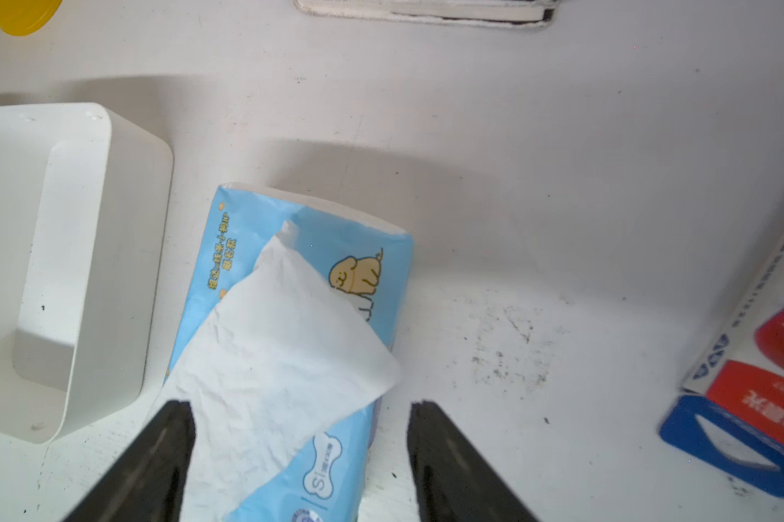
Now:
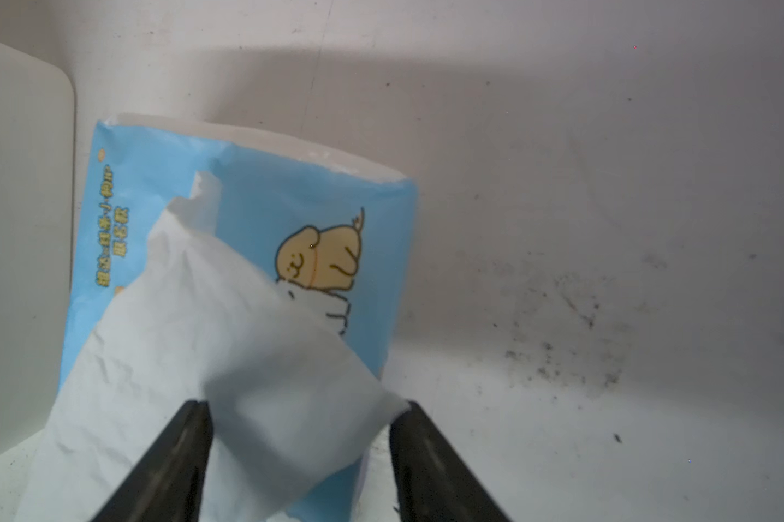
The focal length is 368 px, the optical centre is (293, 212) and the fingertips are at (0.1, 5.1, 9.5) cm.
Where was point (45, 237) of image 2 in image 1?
[147, 258]
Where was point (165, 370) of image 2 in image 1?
[256, 335]
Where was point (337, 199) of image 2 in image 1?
[366, 242]
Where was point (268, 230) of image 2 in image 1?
[324, 257]
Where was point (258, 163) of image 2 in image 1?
[320, 218]
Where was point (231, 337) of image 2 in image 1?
[299, 316]
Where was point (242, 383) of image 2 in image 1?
[308, 345]
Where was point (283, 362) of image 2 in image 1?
[331, 334]
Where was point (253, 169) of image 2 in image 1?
[316, 221]
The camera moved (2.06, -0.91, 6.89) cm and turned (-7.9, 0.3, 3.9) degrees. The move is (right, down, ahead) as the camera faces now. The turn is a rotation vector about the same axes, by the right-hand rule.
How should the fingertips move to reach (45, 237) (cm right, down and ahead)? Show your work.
Match in image 1: (147, 258)
Lens distortion: small
Corrected for the turn = (147, 258) rotated by (7.9, -0.3, -3.9) degrees = (148, 217)
Disparity in x = 148 - 45 = 103 px
Pixels from centre = 148 - 293 = -145 px
Depth = (focal length * move right - pixels from centre * move ahead) / disparity = (368 * 2.06 - (-145) * 6.89) / 103 = (758.08 - (-999.05)) / 103 = 1757.13 / 103 = 17.1 cm
Right of the camera = (x - centre x) * depth / focal length = (45 - 293) * 17.1 / 368 = -11.5 cm
Down from the camera = (y - centre y) * depth / focal length = (237 - 212) * 17.1 / 368 = 1.2 cm
Offset = (right, down, depth) - fingertips = (-11.5, 1.2, 17.1) - (0.1, 5.1, 9.5) = (-11.6, -3.9, 7.6) cm
Between the fingers? no
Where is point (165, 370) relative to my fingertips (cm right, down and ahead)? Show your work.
Match in image 1: (256, 335)
Lens distortion: small
Corrected for the turn = (256, 335) rotated by (7.9, -0.3, -3.9) degrees = (262, 283)
Disparity in x = 262 - 165 = 97 px
Pixels from centre = 262 - 293 = -31 px
Depth = (focal length * move right - pixels from centre * move ahead) / disparity = (368 * 2.06 - (-31) * 6.89) / 97 = (758.08 - (-213.59)) / 97 = 971.67 / 97 = 10.0 cm
Right of the camera ≈ -3.5 cm
Down from the camera ≈ 4.0 cm
Offset = (right, down, depth) - fingertips = (-3.5, 4.0, 10.0) - (0.1, 5.1, 9.5) = (-3.6, -1.1, 0.5) cm
Between the fingers? maybe
